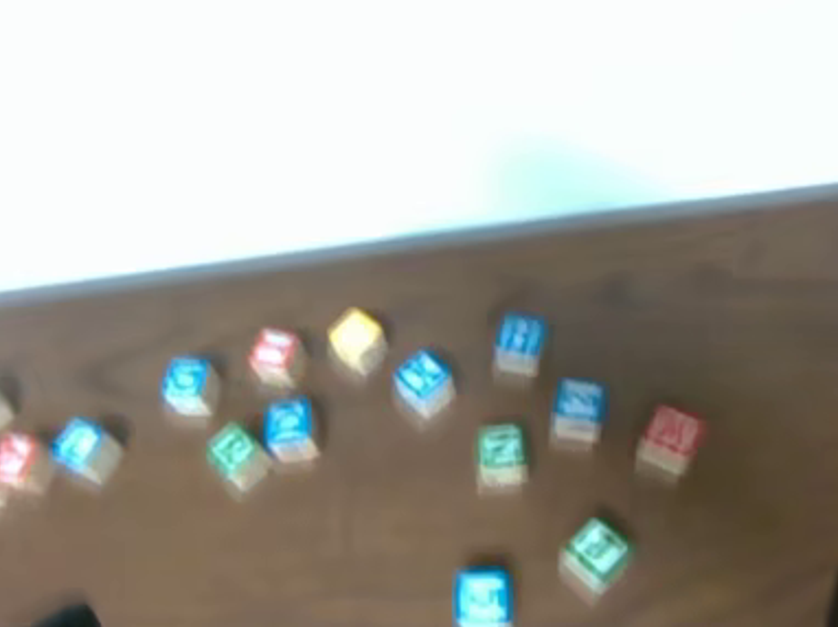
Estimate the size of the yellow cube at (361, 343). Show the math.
Actual span ≈ 4.4 cm
Endpoints: (335, 323), (381, 360)
Apparent span = √((381 − 335)² + (360 − 323)²) = 59 px
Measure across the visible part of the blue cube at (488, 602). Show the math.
Actual span ≈ 3.2 cm
Endpoints: (457, 602), (512, 602)
Apparent span = 512 − 457 = 55 px
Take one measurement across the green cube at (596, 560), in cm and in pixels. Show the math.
Actual span ≈ 3.4 cm
Endpoints: (573, 536), (614, 578)
Apparent span = √((614 − 573)² + (578 − 536)²) = 59 px
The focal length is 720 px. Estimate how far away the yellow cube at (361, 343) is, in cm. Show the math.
Depth = focal length × actual span / apparent span = 720 × 4.4 / 59 = 53.7 cm
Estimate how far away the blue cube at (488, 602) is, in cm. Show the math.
Depth = focal length × actual span / apparent span = 720 × 3.2 / 55 = 41.9 cm
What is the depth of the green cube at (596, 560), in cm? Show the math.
Depth = focal length × actual span / apparent span = 720 × 3.4 / 59 = 41.5 cm
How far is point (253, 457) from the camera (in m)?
0.495
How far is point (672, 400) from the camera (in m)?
0.506
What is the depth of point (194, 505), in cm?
50.9
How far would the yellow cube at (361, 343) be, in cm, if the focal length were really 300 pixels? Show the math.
Depth = focal length × actual span / apparent span = 300 × 4.4 / 59 = 22.4 cm
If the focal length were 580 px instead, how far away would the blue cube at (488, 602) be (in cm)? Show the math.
Depth = focal length × actual span / apparent span = 580 × 3.2 / 55 = 33.7 cm
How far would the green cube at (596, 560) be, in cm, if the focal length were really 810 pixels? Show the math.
Depth = focal length × actual span / apparent span = 810 × 3.4 / 59 = 46.7 cm
